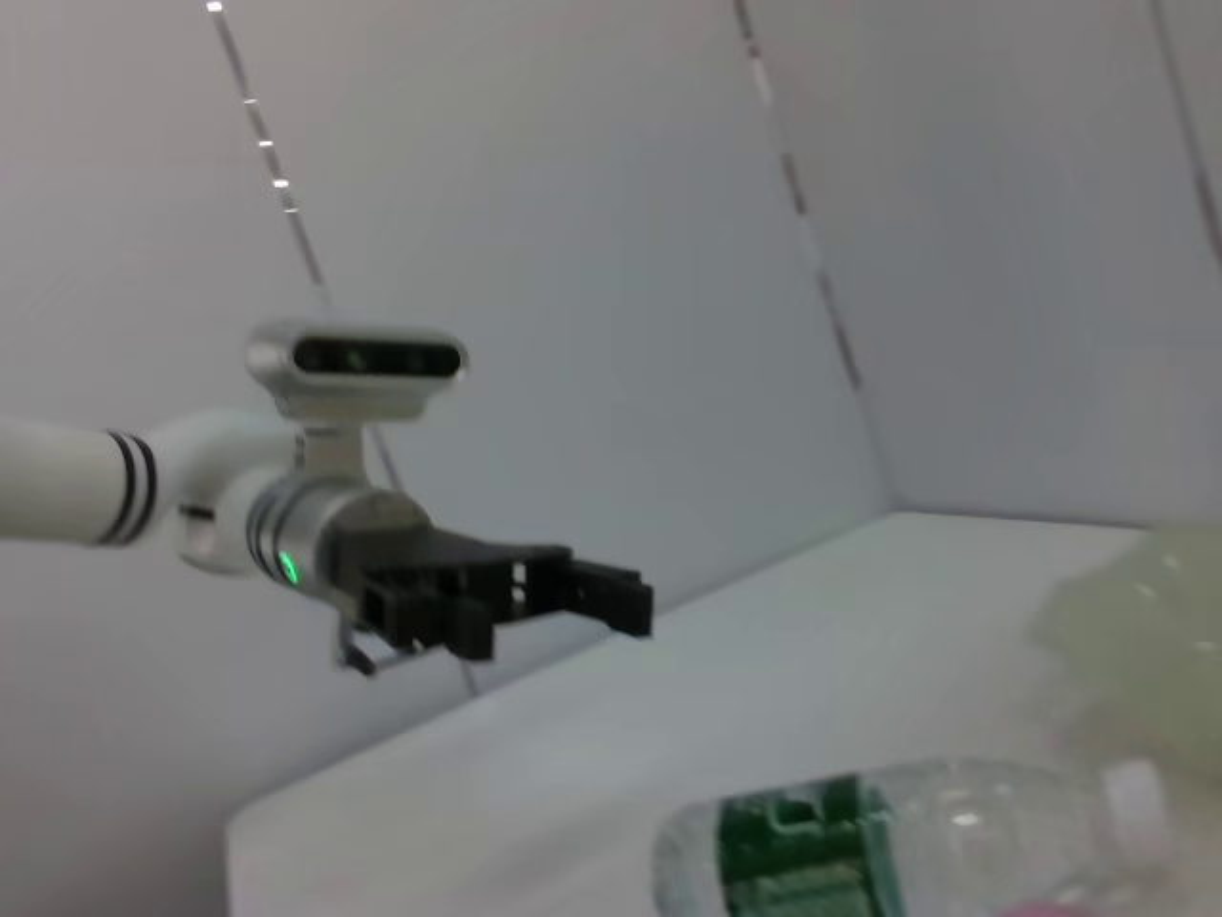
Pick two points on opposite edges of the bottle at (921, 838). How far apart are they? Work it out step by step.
Physical size ≈ 17.3 cm
Edge pixels: (659, 838), (1169, 838)
Size in the image = 1169 − 659 = 510 px
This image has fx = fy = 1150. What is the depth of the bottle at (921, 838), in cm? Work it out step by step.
Distance from the camera = focal length × physical size ÷ size in the image = 1150 × 17.3 ÷ 510 = 39.0 cm
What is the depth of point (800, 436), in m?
1.02
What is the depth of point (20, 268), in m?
0.83
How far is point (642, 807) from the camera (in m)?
0.61
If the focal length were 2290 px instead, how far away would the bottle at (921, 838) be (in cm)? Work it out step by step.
Distance from the camera = focal length × physical size ÷ size in the image = 2290 × 17.3 ÷ 510 = 77.7 cm
